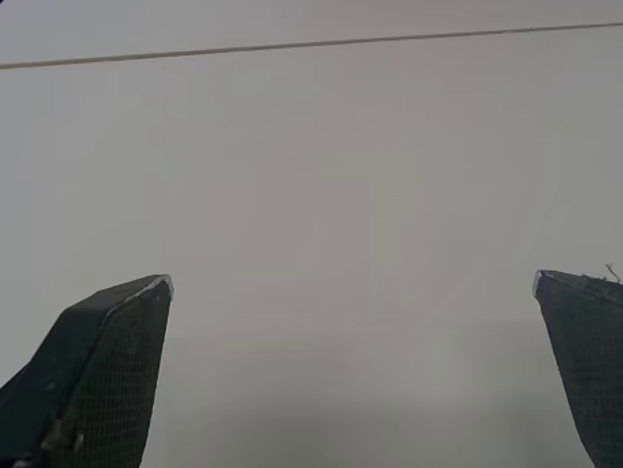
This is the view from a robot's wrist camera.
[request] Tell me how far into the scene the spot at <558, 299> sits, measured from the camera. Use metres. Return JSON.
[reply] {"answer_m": 0.093}
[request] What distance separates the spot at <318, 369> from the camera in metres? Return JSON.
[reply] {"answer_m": 0.101}
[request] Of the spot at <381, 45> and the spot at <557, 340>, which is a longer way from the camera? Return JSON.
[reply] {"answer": "spot at <381, 45>"}
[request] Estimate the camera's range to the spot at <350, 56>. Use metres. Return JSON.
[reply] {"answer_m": 0.216}
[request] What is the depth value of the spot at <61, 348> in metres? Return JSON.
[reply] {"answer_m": 0.068}
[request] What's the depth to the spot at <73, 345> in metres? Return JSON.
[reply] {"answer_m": 0.068}
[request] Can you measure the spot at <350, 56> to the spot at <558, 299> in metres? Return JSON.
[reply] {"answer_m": 0.151}
